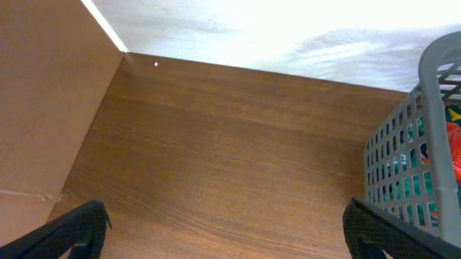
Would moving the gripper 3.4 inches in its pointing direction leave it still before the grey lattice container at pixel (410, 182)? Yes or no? yes
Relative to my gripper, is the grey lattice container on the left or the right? right
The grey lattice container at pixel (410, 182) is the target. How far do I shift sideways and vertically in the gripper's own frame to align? right: 8.9 inches and down: 4.5 inches
